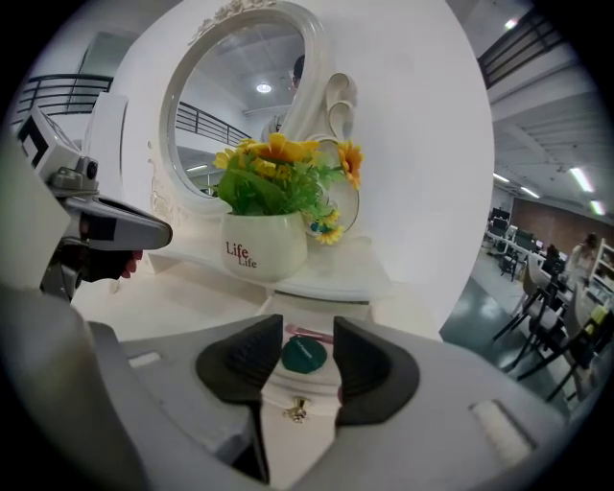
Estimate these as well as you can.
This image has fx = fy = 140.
Question: In this picture, how far from the camera is the round green makeup case located at (304, 354)? Report lengths in centimetres. Use a full sentence.
Answer: The camera's distance to the round green makeup case located at (304, 354) comes out to 14.4 cm.

Question: Find the distance between the spot at pixel (215, 245) and the camera. Report lengths in centimetres. Use a full sentence.
Answer: From the lens, the spot at pixel (215, 245) is about 27.8 cm away.

Question: What's the camera's distance to the spot at pixel (290, 355)? Report lengths in centimetres. Use a full sentence.
Answer: The spot at pixel (290, 355) appears at a camera distance of 14.4 cm.

Question: Checking: how far is the spot at pixel (292, 278) from my camera right now? Report lengths in centimetres. Use a full sentence.
Answer: From the lens, the spot at pixel (292, 278) is about 17.1 cm away.

Question: What distance separates the spot at pixel (254, 296) from the camera? Report lengths in centimetres. Use a full sentence.
Answer: As far as I can tell, the spot at pixel (254, 296) is 27.2 cm from the camera.

